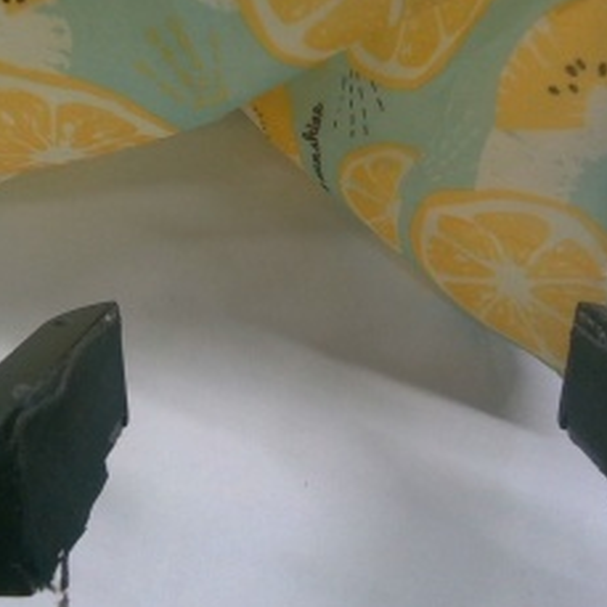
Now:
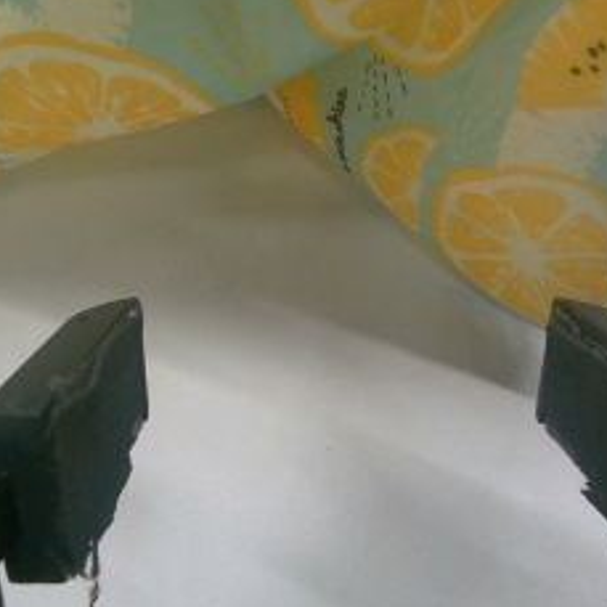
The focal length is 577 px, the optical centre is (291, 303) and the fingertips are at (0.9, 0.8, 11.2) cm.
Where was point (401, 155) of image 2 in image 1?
[378, 174]
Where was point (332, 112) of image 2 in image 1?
[308, 129]
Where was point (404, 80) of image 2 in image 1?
[380, 96]
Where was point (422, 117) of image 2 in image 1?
[399, 136]
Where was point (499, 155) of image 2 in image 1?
[478, 177]
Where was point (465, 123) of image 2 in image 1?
[443, 142]
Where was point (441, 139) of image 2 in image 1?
[419, 158]
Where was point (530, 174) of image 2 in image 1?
[510, 198]
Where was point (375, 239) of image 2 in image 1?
[355, 260]
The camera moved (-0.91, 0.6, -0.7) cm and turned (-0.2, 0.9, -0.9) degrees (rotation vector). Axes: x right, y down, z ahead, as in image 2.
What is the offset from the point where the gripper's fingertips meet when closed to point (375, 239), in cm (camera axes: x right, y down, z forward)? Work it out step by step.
In image 1: (355, 260)
Lens distortion: small
With the camera's turn undone = (355, 260) rotated by (0.2, -0.9, 0.9) degrees = (347, 259)
Shift in x = 347 - 375 = -28 px
Pixels from centre = 347 - 291 = 56 px
Depth = (focal length × move right - pixels from centre × move ahead) / shift = (577 × (-0.91) - 56 × (-0.7)) / (-28) = (-525.07 - (-39.2)) / (-28) = -485.87 / (-28) = 17.4 cm
Right of the camera = (x - centre x) × depth / focal length = (375 - 291) × 17.4 / 577 = 2.5 cm
Down from the camera = (y - centre y) × depth / focal length = (239 - 303) × 17.4 / 577 = -1.9 cm
From the fingertips = (right, down, depth) - fingertips = (2.5, -1.9, 17.4) - (0.9, 0.8, 11.2) = (1.6, -2.7, 6.2) cm
Would the fingertips close on that exact spot? no
